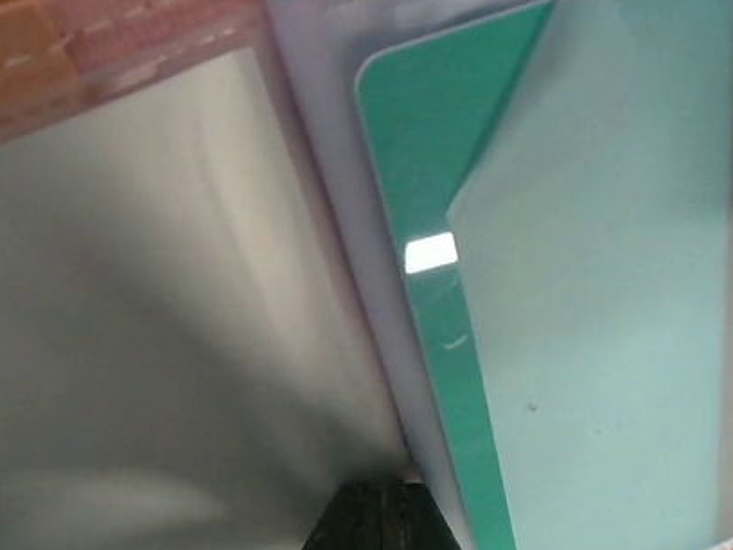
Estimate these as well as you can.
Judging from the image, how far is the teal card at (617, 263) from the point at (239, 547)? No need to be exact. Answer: Roughly 0.06 m
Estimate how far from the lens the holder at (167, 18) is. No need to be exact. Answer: Roughly 0.06 m
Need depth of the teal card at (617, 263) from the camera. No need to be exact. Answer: Roughly 0.07 m
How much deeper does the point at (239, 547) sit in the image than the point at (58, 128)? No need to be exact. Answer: Roughly 0.03 m
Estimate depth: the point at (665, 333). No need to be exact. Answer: Roughly 0.08 m
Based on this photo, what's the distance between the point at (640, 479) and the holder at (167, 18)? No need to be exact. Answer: Roughly 0.08 m
